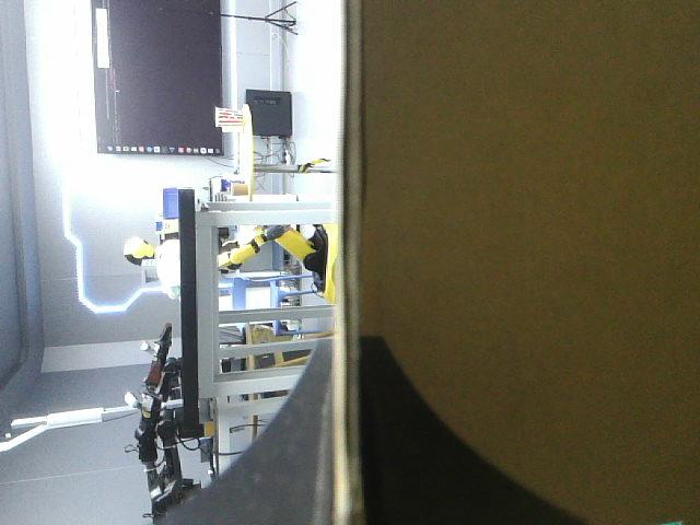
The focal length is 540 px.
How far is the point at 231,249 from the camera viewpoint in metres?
4.560

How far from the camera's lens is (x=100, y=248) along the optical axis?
557.3cm

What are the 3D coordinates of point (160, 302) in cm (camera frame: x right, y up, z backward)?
(-196.9, -71.2, -576.0)

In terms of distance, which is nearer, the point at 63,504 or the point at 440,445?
the point at 440,445

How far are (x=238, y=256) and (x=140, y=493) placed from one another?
74.51 inches

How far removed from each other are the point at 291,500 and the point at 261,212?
2.222 metres

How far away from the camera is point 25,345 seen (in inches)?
215.72

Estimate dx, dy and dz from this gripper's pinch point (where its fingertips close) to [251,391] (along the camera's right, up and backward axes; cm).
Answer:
(-43.1, -67.4, -233.7)

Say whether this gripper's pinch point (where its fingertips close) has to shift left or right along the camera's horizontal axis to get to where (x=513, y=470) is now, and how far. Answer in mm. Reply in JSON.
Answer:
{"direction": "right", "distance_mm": 47}

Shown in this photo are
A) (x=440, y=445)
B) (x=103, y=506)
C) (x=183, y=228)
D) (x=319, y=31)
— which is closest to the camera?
(x=440, y=445)

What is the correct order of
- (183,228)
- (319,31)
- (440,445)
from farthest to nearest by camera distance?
(319,31) > (183,228) > (440,445)

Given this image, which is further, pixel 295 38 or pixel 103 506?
pixel 295 38

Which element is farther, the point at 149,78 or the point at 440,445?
the point at 149,78

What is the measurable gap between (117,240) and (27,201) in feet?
2.877

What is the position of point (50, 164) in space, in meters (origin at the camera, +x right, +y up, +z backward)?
(-2.895, 0.697, -5.360)

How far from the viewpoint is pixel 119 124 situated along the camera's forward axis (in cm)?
543.7

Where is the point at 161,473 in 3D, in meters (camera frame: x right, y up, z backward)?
(-0.795, -1.026, -2.352)

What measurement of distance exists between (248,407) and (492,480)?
258.5cm

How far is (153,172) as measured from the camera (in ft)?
18.400

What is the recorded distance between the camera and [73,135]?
537.2 cm

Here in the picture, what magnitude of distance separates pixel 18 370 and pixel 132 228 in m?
1.745

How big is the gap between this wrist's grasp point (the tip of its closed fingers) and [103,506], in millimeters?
4596

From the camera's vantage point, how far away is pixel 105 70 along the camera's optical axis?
533.0cm

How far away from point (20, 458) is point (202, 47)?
4.070 meters

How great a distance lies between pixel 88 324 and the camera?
564.3 cm

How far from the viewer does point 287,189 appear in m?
5.405

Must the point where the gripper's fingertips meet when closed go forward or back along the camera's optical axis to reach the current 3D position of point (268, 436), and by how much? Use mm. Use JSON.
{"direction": "back", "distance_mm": 41}
